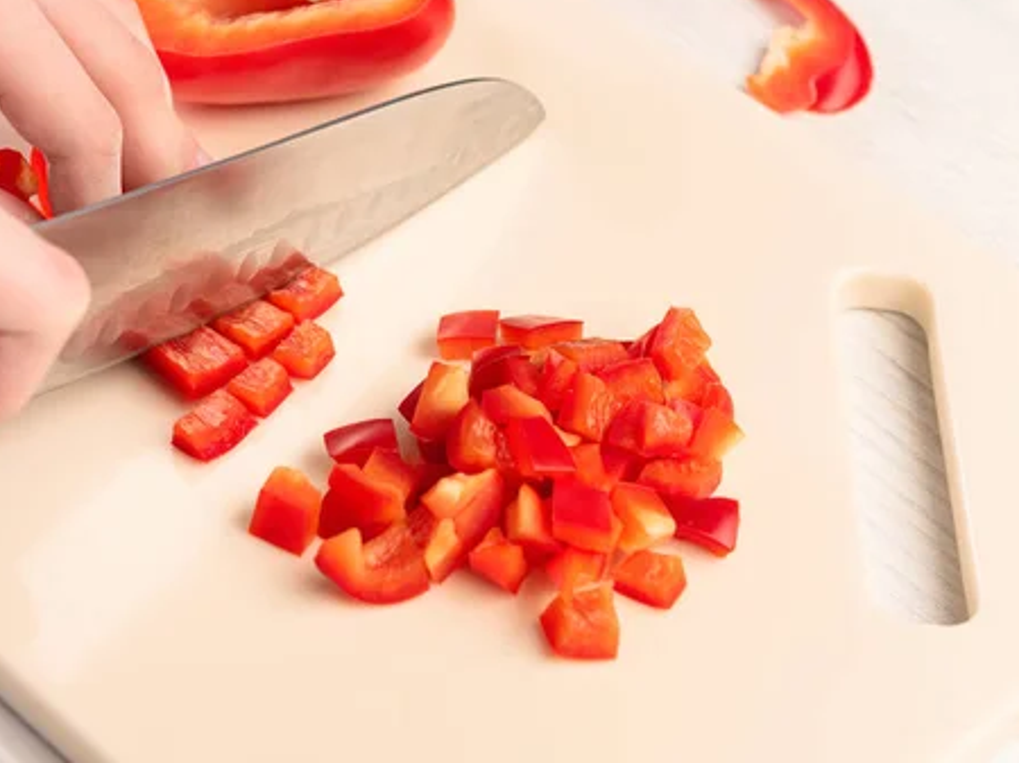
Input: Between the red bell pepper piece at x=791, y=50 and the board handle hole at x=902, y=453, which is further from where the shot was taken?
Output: the red bell pepper piece
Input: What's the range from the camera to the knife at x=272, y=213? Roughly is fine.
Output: 68 centimetres
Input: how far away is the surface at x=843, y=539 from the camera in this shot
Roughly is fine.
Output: 66 centimetres
